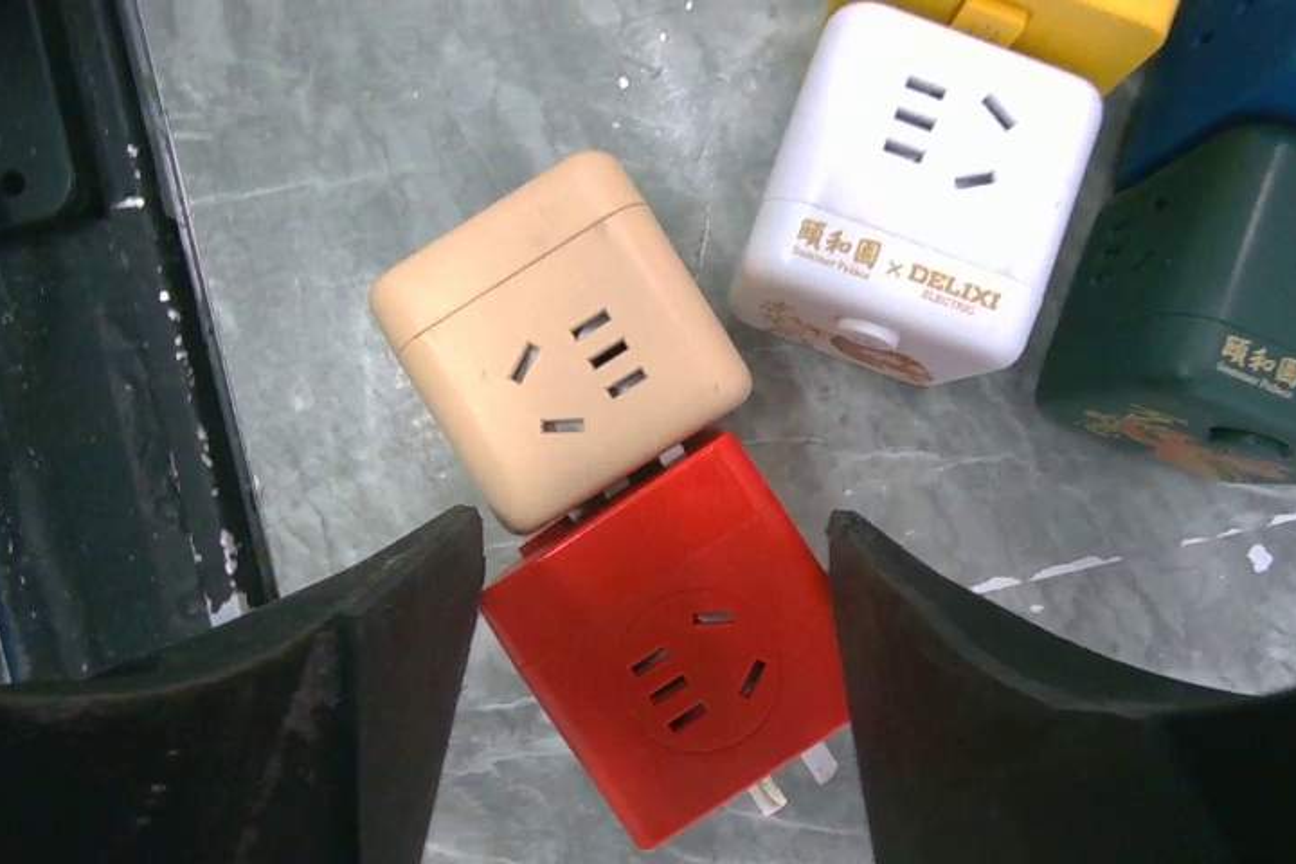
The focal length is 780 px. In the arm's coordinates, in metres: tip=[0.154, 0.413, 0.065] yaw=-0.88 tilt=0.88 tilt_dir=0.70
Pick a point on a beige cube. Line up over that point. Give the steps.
Beige cube: pixel (558, 333)
Spot straight below the gripper: (653, 526)
Offset right in the picture ≈ -0.018 m
Offset up in the picture ≈ 0.037 m
Picture right, in the arm's axes = (cos(yaw), sin(yaw)) = (cos(-0.88), sin(-0.88)) = (0.637, -0.771)
Picture up, in the arm's axes = (-sin(yaw), cos(yaw)) = (0.771, 0.637)
Move = offset right * picture right + offset up * picture up = -0.018 * (0.637, -0.771) + 0.037 * (0.771, 0.637) = (0.017, 0.037) m
Target = tip + move = (0.154, 0.413) + (0.017, 0.037) = (0.171, 0.450) m
Distance to move = sqrt(0.017^2 + 0.037^2) = 0.041 m
Lined up already (within 0.02 m)? 0.041 >= 0.02, so no
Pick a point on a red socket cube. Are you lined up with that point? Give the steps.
Red socket cube: pixel (672, 648)
Spot straight below the gripper: (653, 526)
Offset right in the picture ≈ 0.004 m
Offset up in the picture ≈ -0.022 m
Picture right, in the arm's axes = (cos(yaw), sin(yaw)) = (cos(-0.88), sin(-0.88)) = (0.637, -0.771)
Picture up, in the arm's axes = (-sin(yaw), cos(yaw)) = (0.771, 0.637)
Move = offset right * picture right + offset up * picture up = 0.004 * (0.637, -0.771) + (-0.022) * (0.771, 0.637) = (-0.014, -0.017) m
Target = tip + move = (0.154, 0.413) + (-0.014, -0.017) = (0.140, 0.396) m
Distance to move = sqrt((-0.014)^2 + (-0.017)^2) = 0.022 m
Lined up (within 0.02 m)? 0.022 >= 0.02, so no
